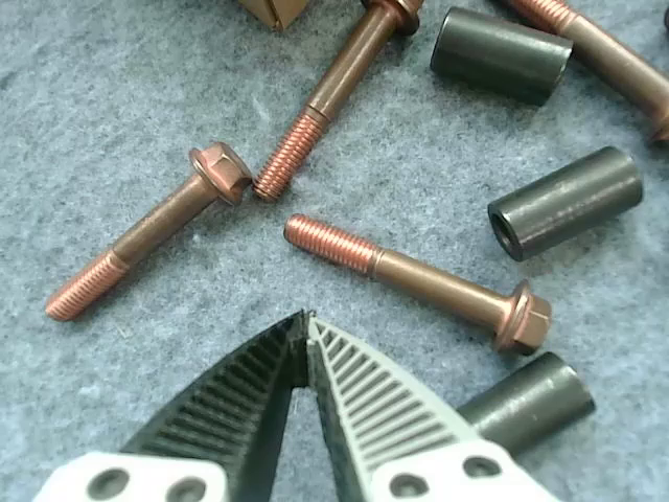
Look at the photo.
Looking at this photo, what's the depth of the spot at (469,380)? It's about 5.3 inches away.
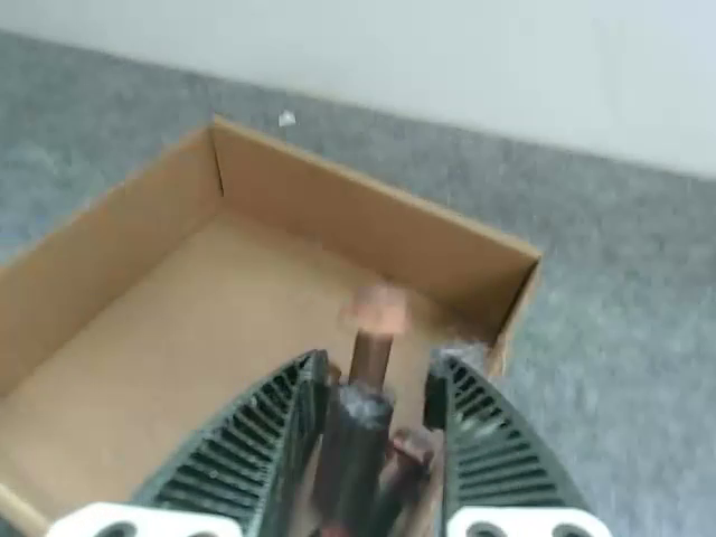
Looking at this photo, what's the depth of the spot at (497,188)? It's about 11.2 inches away.
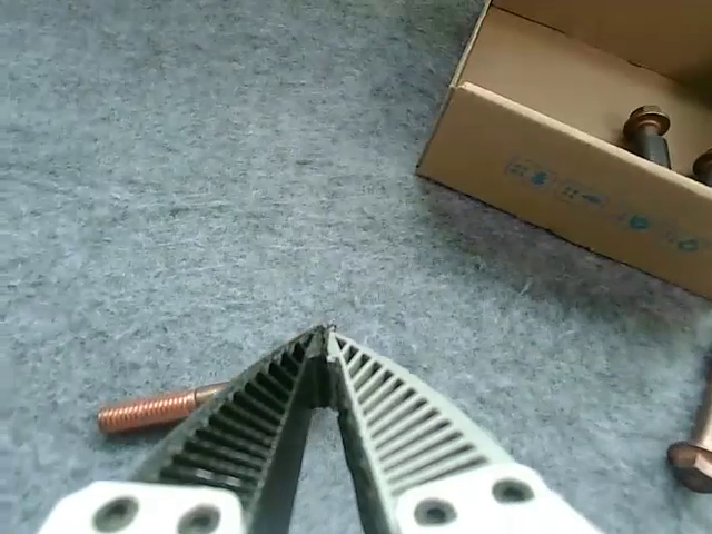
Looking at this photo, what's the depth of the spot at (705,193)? It's about 7.3 inches away.
